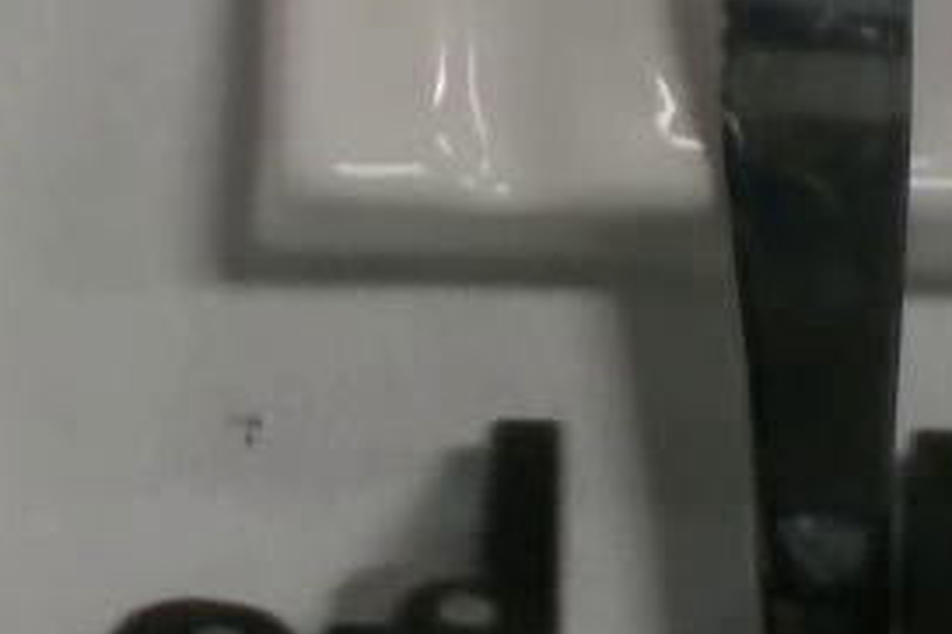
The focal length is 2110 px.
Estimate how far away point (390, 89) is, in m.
0.201
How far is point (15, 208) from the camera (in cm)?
21.4
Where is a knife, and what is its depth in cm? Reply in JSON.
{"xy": [820, 194], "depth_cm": 19.6}
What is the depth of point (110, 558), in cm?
20.8
